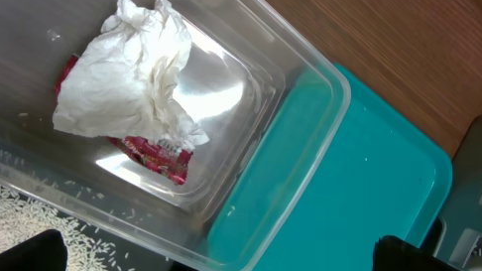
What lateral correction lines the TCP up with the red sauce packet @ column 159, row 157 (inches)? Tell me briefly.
My estimate is 2.1 inches left.
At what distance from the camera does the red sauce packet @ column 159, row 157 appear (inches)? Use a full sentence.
The red sauce packet @ column 159, row 157 sits about 10.8 inches away.
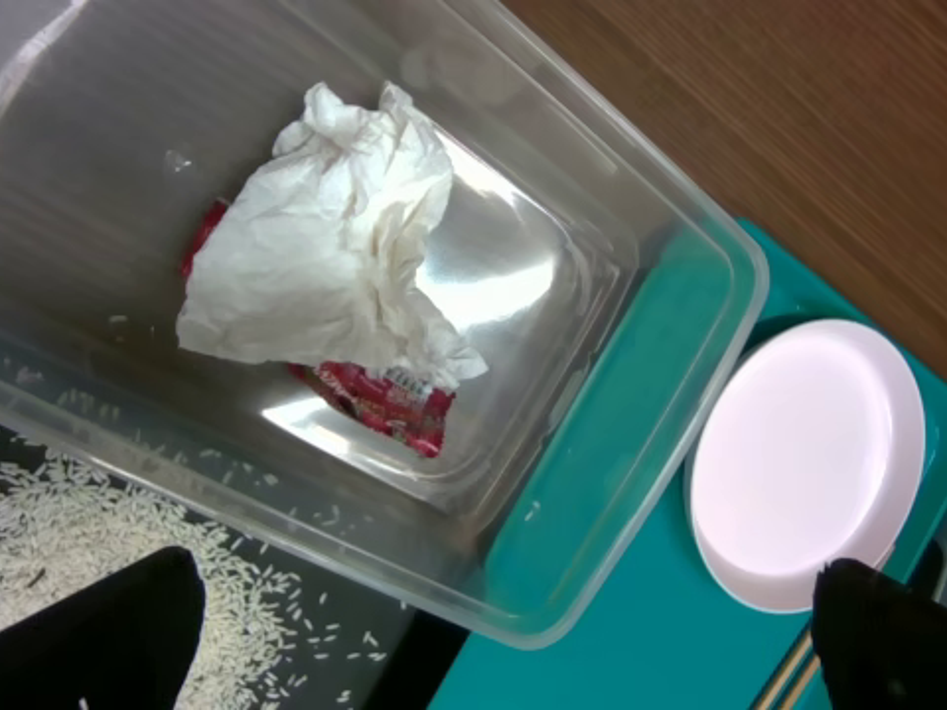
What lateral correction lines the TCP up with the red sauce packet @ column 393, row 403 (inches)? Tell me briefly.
My estimate is 2.0 inches left.
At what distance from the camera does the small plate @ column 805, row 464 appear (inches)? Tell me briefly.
The small plate sits about 16.4 inches away.
